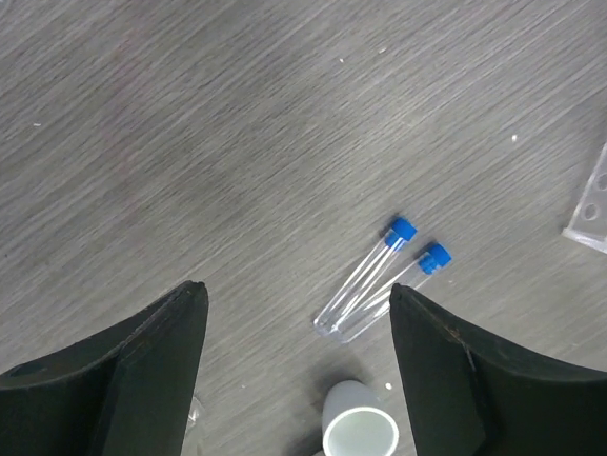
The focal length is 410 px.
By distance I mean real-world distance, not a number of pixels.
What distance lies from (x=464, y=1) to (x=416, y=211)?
110 mm

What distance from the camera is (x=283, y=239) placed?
234 mm

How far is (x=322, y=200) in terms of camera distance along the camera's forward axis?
23.0cm

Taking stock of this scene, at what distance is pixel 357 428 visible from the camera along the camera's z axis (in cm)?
25.3

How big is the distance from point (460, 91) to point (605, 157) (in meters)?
0.103

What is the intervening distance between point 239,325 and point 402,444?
0.497 ft

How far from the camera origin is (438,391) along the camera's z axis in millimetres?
97

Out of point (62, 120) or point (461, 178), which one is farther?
point (461, 178)

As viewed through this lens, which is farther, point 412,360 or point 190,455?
point 190,455

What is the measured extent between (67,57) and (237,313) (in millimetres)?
157

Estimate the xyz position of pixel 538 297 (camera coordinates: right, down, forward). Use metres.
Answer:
(0.154, 0.046, 0.266)

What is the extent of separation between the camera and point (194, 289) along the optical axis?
0.134 meters

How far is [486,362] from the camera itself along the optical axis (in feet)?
0.248

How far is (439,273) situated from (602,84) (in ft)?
0.456

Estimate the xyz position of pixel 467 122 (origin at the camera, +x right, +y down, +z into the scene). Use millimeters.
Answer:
(90, -58, 227)

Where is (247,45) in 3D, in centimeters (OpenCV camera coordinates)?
(-2.7, -8.9, 20.4)

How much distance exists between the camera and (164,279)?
23.3 centimetres

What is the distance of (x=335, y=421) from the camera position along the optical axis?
22.9 cm

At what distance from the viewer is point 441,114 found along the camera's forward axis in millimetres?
224

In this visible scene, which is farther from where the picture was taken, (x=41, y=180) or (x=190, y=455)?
(x=190, y=455)

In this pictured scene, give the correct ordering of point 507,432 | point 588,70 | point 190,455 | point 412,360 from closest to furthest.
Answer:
1. point 507,432
2. point 412,360
3. point 588,70
4. point 190,455

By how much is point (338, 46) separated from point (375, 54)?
0.019 meters

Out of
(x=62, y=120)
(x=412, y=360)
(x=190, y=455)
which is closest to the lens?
(x=412, y=360)
